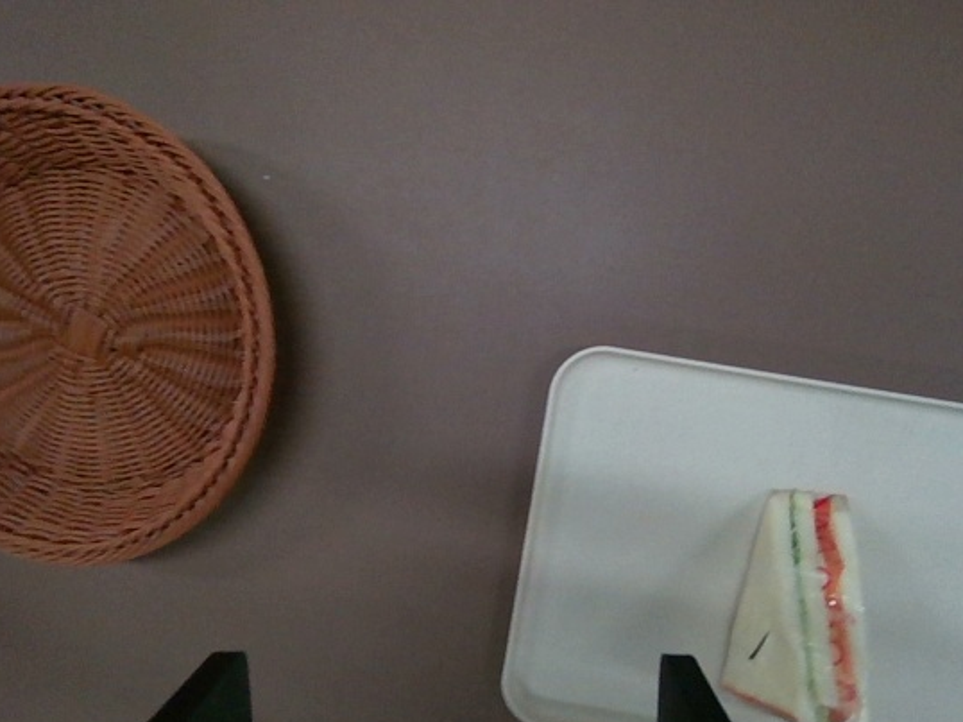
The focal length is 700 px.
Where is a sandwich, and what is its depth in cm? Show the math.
Position in the image: (802, 608)
Edges: (736, 610), (863, 610)
Span in pixels = 863 − 736 = 127 px
Actual span ≈ 7.9 cm
Distance = focal length × actual span ÷ span in pixels = 700 × 7.9 ÷ 127 = 43.5 cm
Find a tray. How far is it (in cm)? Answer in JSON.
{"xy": [650, 468], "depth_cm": 45.6}
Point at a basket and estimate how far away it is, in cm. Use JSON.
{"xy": [86, 323], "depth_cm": 46.3}
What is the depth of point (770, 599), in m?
0.443
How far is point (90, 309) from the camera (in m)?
0.461
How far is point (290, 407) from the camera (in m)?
0.473
